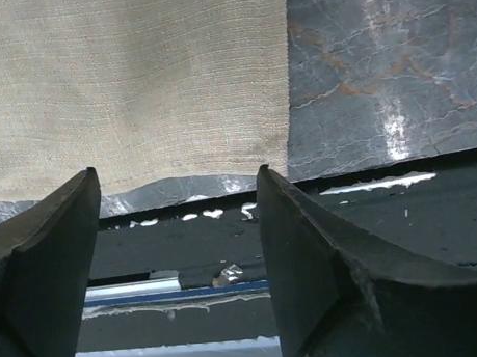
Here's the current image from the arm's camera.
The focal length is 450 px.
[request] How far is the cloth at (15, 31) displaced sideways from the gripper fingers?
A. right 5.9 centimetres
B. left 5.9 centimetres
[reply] B
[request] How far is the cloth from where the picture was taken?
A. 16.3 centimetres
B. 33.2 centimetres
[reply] A
